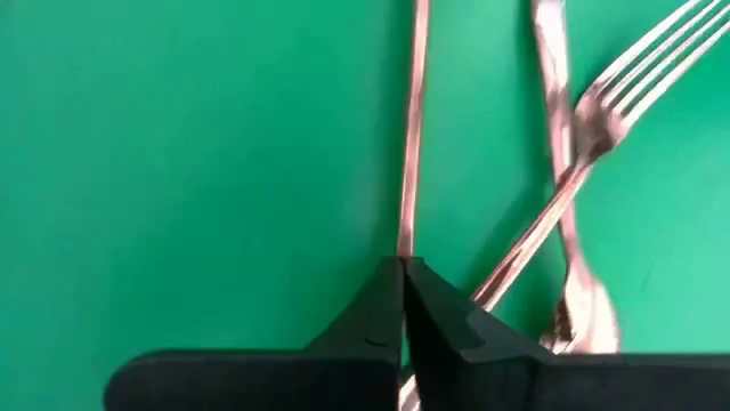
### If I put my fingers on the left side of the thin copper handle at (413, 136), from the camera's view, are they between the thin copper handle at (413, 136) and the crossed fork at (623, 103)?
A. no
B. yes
A. no

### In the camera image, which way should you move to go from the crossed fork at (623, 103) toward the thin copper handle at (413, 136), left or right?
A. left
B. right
A. left

